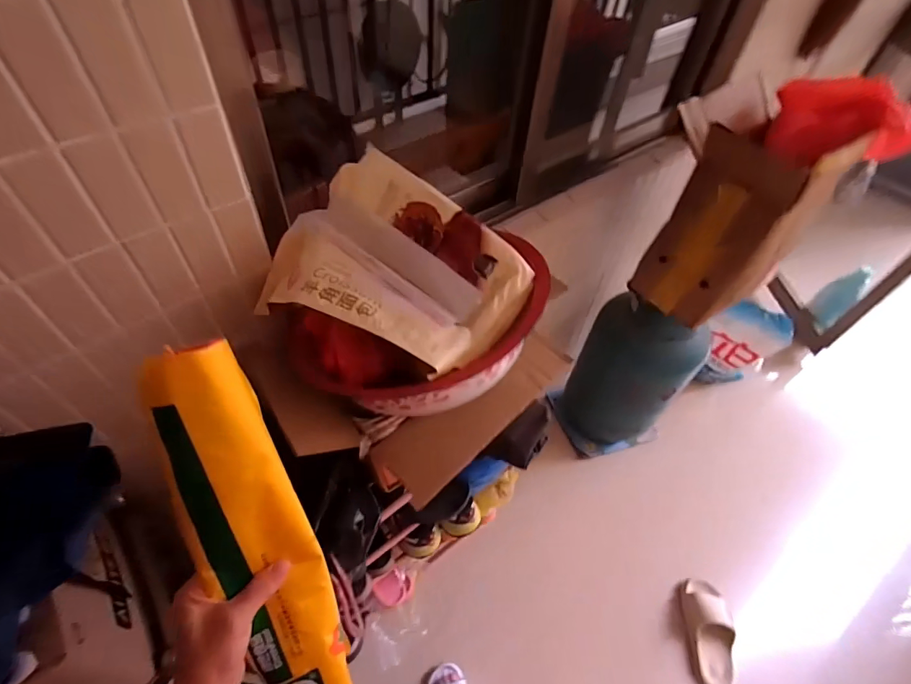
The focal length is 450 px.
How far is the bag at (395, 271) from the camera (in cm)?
54.6
